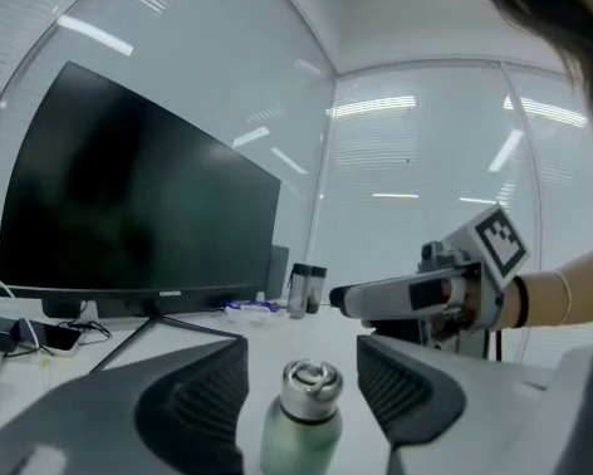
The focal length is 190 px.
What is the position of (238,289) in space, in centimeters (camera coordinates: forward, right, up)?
(48.5, -15.7, -13.9)

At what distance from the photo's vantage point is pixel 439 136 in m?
0.763

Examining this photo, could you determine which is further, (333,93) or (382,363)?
(333,93)

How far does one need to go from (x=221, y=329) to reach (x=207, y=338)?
2.42 inches

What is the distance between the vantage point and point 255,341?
419 millimetres

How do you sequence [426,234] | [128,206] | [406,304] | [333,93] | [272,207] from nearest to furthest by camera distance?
[406,304] → [128,206] → [272,207] → [426,234] → [333,93]

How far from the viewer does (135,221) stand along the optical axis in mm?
267

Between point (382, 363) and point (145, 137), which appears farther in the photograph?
point (145, 137)

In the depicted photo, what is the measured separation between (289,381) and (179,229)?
34.1cm

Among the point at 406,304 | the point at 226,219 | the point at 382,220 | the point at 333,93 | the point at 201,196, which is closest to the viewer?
the point at 406,304

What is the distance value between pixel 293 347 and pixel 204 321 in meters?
0.249

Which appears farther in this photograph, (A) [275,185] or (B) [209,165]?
(A) [275,185]

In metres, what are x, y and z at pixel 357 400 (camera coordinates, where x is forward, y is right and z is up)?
(0.243, 0.100, -0.270)

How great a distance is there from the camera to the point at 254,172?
1.681 feet

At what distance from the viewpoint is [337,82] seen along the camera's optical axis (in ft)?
3.840

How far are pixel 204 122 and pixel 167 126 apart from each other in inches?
9.86

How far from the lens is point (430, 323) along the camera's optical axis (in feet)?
0.519

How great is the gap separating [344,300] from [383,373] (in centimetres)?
7.0

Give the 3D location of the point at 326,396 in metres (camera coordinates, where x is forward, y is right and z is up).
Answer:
(0.110, 0.021, -0.114)

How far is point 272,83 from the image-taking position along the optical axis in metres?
0.699

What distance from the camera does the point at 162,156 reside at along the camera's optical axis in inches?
11.71

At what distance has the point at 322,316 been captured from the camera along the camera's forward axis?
2.368ft

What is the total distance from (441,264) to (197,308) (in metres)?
0.569
